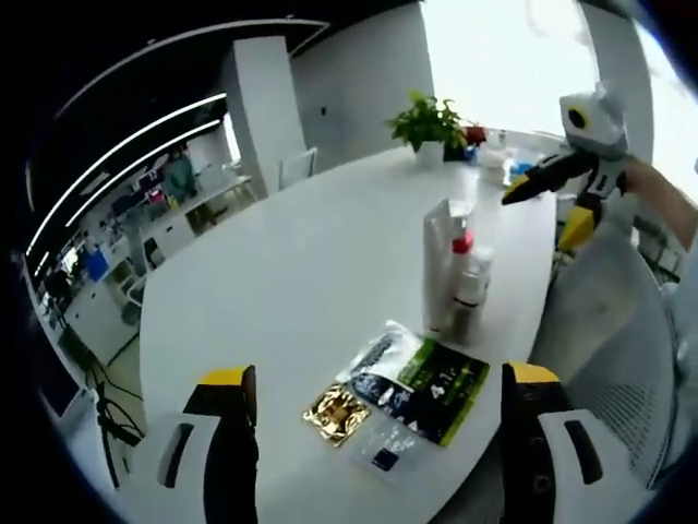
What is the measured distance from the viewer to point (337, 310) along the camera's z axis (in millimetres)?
367

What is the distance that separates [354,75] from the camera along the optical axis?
6.632ft

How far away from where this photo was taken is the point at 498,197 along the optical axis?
0.633 m

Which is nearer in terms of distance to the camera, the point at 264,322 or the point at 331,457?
the point at 331,457

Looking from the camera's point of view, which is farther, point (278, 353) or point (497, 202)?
point (497, 202)

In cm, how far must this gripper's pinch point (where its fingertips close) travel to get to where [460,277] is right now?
14.2

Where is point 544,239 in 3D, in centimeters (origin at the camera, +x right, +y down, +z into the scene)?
(39.9, -6.6, 42.0)

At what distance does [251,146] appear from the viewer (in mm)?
2049

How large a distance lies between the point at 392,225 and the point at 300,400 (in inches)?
17.32

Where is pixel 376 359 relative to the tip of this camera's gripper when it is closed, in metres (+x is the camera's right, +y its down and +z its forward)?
(0.010, 0.067, 0.158)

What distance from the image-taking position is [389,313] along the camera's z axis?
0.345m

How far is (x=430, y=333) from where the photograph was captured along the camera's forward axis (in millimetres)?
301

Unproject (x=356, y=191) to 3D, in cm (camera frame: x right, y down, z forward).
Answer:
(-5.6, -28.4, 82.6)

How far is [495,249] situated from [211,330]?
1.957 ft

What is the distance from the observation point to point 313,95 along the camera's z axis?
240.4 centimetres

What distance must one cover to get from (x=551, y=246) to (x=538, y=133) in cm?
188.6

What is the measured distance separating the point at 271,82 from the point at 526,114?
2.632m

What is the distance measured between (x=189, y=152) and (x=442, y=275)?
5820 millimetres

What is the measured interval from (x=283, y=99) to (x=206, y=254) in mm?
2328

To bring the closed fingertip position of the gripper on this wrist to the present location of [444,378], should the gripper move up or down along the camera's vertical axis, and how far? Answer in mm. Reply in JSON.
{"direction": "down", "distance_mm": 80}

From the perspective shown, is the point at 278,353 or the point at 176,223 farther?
the point at 176,223

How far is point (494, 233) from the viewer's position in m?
0.470

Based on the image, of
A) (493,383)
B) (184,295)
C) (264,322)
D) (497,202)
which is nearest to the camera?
(493,383)

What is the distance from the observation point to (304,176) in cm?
135.8

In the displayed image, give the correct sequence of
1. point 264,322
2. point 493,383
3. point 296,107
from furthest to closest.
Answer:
1. point 296,107
2. point 264,322
3. point 493,383

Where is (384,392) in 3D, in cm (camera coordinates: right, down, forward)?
(1.5, 14.6, 24.4)

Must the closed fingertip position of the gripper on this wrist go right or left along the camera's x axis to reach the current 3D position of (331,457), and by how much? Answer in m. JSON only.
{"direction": "left", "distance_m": 0.041}
